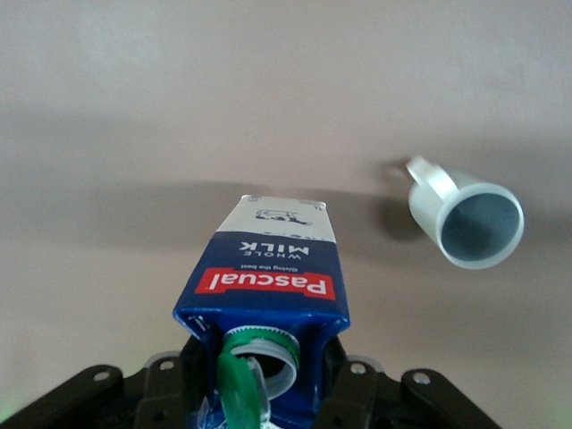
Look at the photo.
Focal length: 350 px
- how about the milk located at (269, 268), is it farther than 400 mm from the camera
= nope
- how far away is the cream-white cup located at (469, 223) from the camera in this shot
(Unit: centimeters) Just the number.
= 39.8
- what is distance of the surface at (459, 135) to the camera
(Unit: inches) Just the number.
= 15.5
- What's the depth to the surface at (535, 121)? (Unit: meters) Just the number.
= 0.387
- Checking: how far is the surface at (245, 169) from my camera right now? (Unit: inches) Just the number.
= 16.1
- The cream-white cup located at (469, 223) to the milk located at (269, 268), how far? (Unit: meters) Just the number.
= 0.324
